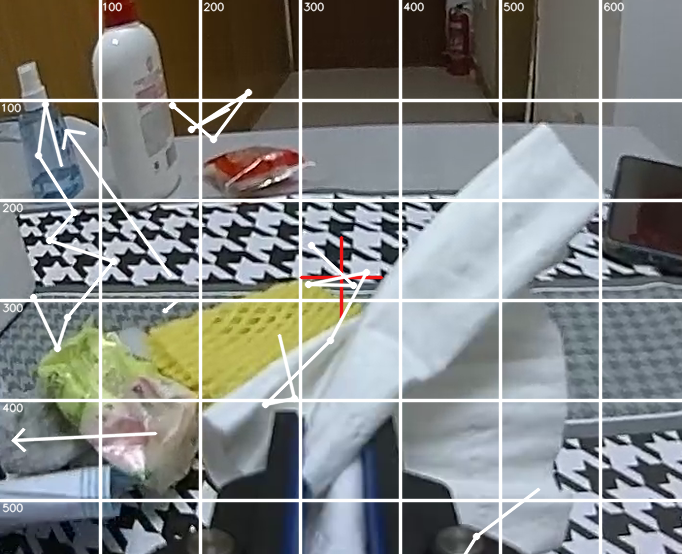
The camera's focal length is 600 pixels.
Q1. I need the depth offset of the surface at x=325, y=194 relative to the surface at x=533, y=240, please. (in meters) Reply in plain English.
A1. by 0.314 m

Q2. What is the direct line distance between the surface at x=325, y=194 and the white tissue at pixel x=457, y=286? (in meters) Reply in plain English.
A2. That's roughly 0.332 m.

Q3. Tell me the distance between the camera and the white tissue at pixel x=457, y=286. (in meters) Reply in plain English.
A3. It's about 0.132 m away.

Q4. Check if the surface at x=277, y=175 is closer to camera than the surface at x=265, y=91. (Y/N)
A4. Y

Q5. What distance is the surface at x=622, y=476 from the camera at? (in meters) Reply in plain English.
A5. Estimated at 0.218 m.

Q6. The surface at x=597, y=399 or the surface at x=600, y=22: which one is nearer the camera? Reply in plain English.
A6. The surface at x=597, y=399 is closer.

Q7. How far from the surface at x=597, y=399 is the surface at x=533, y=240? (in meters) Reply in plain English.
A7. My estimate is 0.151 m.

